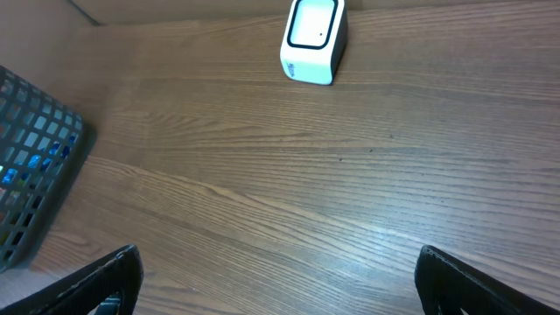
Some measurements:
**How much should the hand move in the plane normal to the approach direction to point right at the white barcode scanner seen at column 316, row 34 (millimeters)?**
Right by 58 mm and up by 61 mm.

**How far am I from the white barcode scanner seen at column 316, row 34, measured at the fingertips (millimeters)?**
About 417 mm.

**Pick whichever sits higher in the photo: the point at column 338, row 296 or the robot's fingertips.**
The robot's fingertips.

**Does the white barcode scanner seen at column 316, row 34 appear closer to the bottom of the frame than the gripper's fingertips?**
No.

